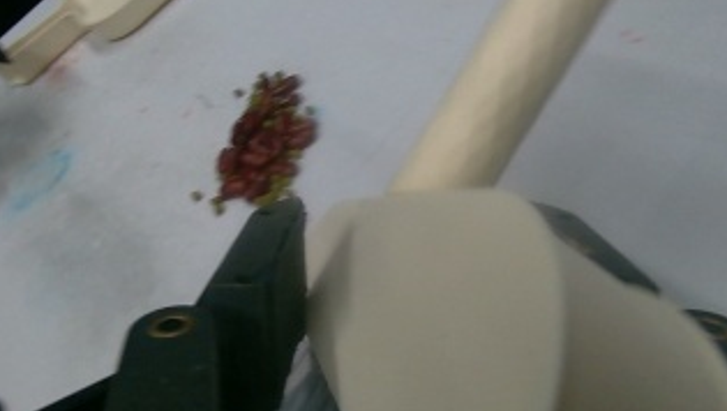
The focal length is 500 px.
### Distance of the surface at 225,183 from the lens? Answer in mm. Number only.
245

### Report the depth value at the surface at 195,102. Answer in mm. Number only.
301

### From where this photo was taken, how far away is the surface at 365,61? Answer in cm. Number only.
25.3

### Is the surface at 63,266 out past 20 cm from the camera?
yes

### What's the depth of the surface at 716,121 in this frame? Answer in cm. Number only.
16.0

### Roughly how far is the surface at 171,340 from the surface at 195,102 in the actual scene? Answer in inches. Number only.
10.2

